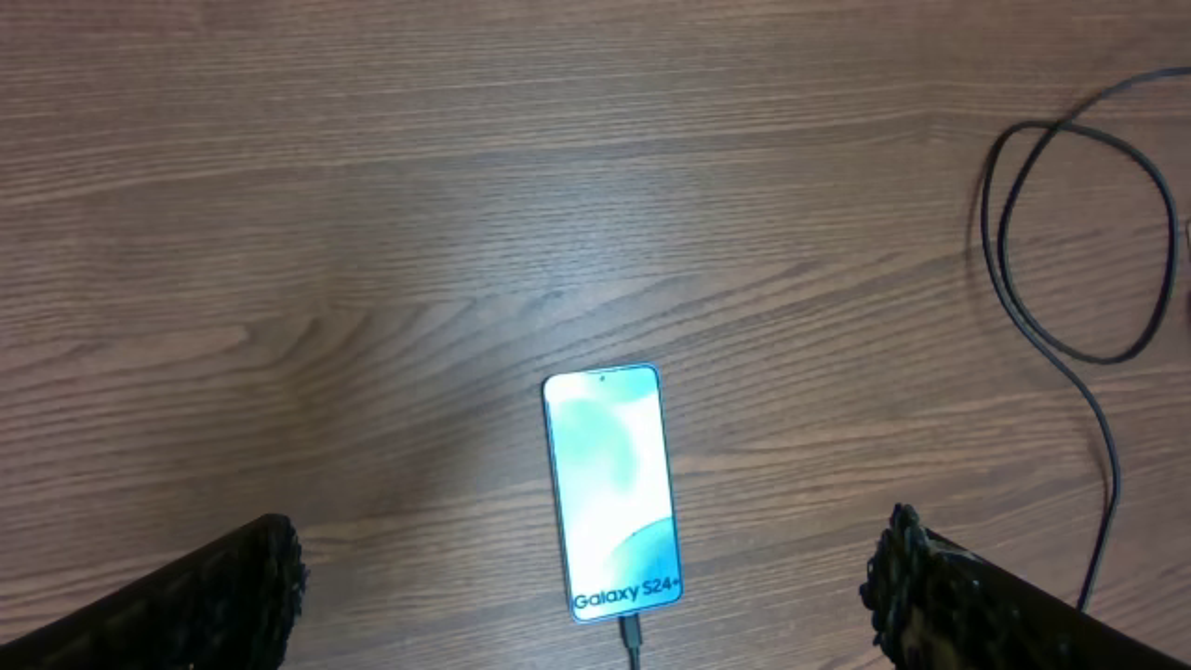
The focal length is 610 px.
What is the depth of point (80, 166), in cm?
33.7
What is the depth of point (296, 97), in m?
0.362
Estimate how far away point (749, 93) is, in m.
0.424
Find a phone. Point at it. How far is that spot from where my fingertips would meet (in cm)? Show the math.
Where the fingertips would meet: pixel (590, 550), depth ≈ 9.5 cm
Phone: pixel (618, 527), depth ≈ 39.0 cm
Forward = object depth - fingertip depth = 39.0 - 9.5 = 29.5 cm
Right of the fingertips ≈ 1.5 cm
Down from the fingertips ≈ 9.0 cm
Total distance = √(forward² + right² + down²) = √(29.5² + 1.5² + 9.0²) = 30.9 cm
